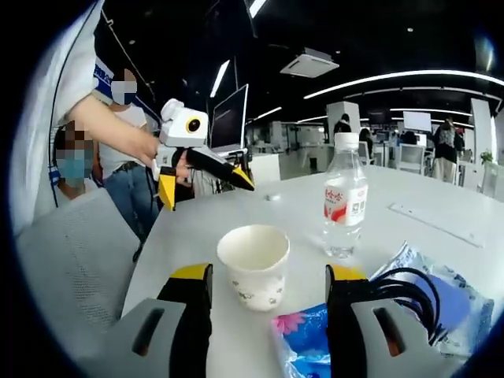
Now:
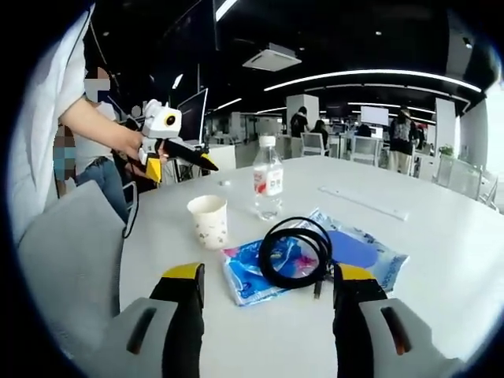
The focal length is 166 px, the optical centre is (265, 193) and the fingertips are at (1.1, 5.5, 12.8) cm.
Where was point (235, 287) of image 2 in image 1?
out of view
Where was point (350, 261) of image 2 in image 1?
[447, 320]
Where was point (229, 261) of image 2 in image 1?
[291, 359]
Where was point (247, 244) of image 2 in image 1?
[316, 307]
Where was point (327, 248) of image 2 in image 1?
[435, 314]
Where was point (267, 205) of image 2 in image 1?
[341, 237]
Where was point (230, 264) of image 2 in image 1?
[291, 362]
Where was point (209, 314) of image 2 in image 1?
out of view
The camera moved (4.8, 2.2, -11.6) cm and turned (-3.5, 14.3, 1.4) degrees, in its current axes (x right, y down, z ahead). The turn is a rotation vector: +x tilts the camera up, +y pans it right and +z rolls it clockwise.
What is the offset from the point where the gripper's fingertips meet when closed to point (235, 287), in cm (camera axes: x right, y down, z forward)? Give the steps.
Same point in image 1: out of view, so can't triangulate
Estimated depth ≈ 17.7 cm
Right of the camera ≈ -3.6 cm
Down from the camera ≈ 11.6 cm
Offset = (right, down, depth) - fingertips = (-3.6, 11.6, 17.7) - (1.1, 5.5, 12.8) = (-4.7, 6.1, 4.9) cm
Between the fingers? no
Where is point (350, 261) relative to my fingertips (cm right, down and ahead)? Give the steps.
Same point in image 1: (447, 320)
Lens distortion: too large to triangulate
Estimated depth ≈ 20.8 cm
Right of the camera ≈ 12.5 cm
Down from the camera ≈ 10.2 cm
Offset = (right, down, depth) - fingertips = (12.5, 10.2, 20.8) - (1.1, 5.5, 12.8) = (11.4, 4.7, 8.0) cm
Between the fingers? no
